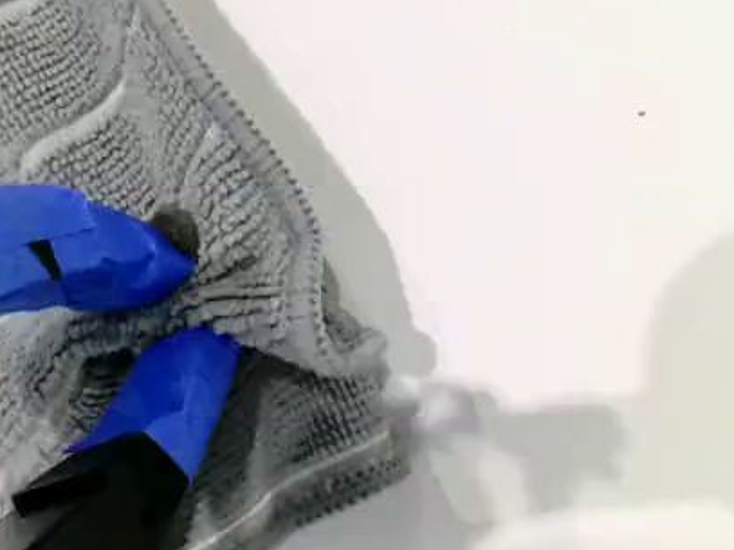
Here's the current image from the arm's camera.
Depth estimate for the surface at x=477, y=199, please. A rough figure will do.
=> 15 cm
I need to know: is the surface at x=433, y=489 over 10 cm from the camera? True or false?
=> True
What distance is the table near x=574, y=27 from the camera at? A rough figure will do.
=> 14 cm
How far apart are the table near x=574, y=27 and the surface at x=626, y=381 in real space, point to point? A rough figure will do.
=> 6 cm
